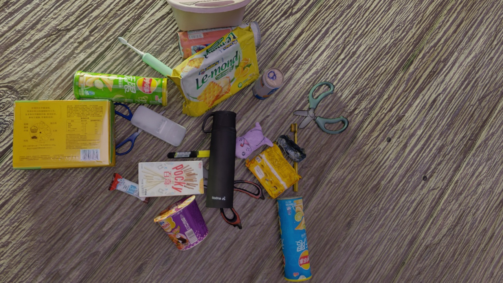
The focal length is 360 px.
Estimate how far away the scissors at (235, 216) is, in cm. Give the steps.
Edge pixels: (203, 180), (264, 198)
Physical size parallel to the image plane ≈ 16.7 cm
Size in pixels = √((264 − 203)² + (198 − 180)²) = 64 px
Distance = focal length × physical size / size in pixels = 360 × 16.7 / 64 = 93.9 cm
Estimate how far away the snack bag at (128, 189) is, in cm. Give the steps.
Edge pixels: (110, 184), (149, 198)
Physical size parallel to the image plane ≈ 10.1 cm
Size in pixels = √((149 − 110)² + (198 − 184)²) = 41 px
Distance = focal length × physical size / size in pixels = 360 × 10.1 / 41 = 88.7 cm
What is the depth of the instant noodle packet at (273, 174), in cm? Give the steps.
Edge pixels: (260, 153), (286, 189)
Physical size parallel to the image plane ≈ 12.0 cm
Size in pixels = √((286 − 260)² + (189 − 153)²) = 44 px
Distance = focal length × physical size / size in pixels = 360 × 12.0 / 44 = 98.2 cm
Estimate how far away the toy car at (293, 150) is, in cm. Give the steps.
Edge pixels: (278, 138), (303, 159)
Physical size parallel to the image plane ≈ 9.0 cm
Size in pixels = √((303 − 278)² + (159 − 138)²) = 33 px
Distance = focal length × physical size / size in pixels = 360 × 9.0 / 33 = 98.2 cm
